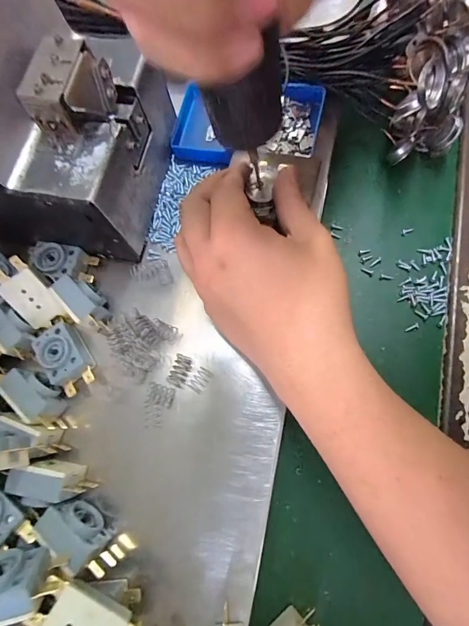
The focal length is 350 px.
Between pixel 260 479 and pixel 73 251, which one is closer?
pixel 260 479

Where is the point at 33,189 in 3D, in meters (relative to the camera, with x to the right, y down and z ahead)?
(-0.116, -0.071, 0.199)

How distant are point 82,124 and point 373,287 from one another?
0.226m

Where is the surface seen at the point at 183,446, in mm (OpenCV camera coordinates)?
(-33, 87, 226)

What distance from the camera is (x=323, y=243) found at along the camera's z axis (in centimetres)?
19.4

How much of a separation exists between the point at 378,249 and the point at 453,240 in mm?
57

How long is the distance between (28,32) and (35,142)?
0.059m

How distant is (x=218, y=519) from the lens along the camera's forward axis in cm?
21.1

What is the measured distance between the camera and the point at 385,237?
0.271 metres

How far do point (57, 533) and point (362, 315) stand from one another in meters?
0.243

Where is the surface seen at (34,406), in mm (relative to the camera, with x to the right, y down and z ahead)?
(-127, 60, 219)

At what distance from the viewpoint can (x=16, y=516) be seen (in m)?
0.201

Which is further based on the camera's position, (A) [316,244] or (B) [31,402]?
(B) [31,402]

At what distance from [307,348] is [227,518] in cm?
12.0

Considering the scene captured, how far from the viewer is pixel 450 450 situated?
17.5 cm

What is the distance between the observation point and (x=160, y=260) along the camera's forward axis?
0.265 meters

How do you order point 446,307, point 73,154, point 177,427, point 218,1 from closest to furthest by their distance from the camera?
point 218,1 → point 73,154 → point 177,427 → point 446,307

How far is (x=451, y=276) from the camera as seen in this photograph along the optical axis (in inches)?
10.16

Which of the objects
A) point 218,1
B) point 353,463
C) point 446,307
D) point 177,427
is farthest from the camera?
point 446,307

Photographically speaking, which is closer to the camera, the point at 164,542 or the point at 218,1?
the point at 218,1

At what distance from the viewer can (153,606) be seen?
207 millimetres

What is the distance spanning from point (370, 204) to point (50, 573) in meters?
0.321

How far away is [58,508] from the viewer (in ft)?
0.674
